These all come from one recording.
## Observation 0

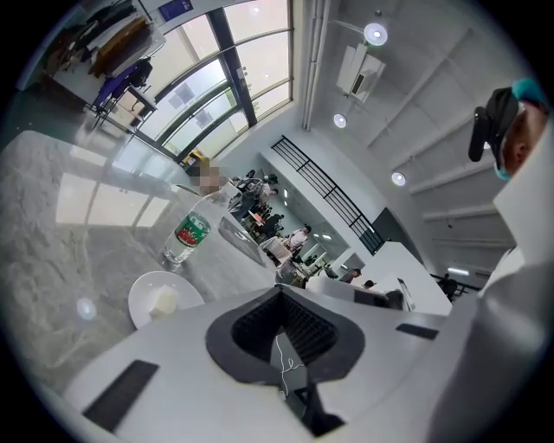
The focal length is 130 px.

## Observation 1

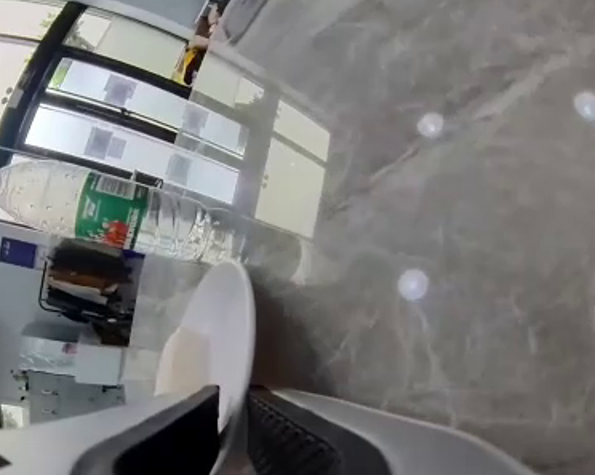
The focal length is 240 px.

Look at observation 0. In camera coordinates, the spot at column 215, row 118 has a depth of 2.87 meters.
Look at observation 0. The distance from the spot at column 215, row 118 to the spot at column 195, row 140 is 0.84 meters.
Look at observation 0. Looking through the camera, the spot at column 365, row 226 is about 4.86 meters away.
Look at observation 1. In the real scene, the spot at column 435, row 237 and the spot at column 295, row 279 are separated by 0.07 meters, point to point.
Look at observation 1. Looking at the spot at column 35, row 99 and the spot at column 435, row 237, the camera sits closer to the spot at column 435, row 237.
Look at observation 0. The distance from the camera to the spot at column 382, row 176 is 4.63 meters.
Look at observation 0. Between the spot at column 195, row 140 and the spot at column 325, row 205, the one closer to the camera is the spot at column 195, row 140.
